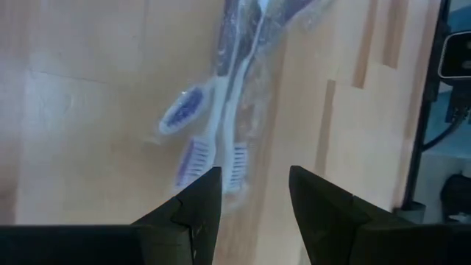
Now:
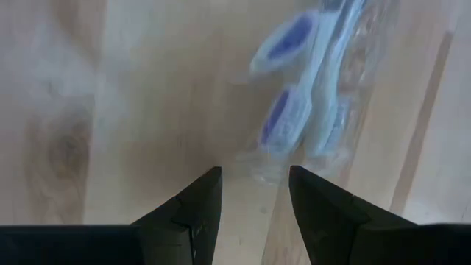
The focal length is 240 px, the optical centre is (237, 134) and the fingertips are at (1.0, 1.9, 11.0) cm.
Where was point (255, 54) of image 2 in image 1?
[160, 120]
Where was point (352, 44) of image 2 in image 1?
[243, 100]
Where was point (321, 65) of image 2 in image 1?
[220, 118]
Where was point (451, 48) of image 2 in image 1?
[335, 91]
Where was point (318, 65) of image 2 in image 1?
[218, 119]
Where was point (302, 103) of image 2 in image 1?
[207, 149]
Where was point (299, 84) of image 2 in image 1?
[203, 134]
